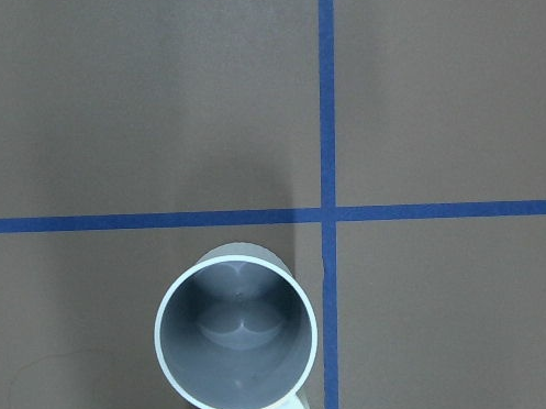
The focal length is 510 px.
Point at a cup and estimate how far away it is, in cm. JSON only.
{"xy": [235, 329], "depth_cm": 35.2}
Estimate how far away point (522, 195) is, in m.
0.345
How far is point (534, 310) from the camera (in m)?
0.353
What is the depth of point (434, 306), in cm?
35.3
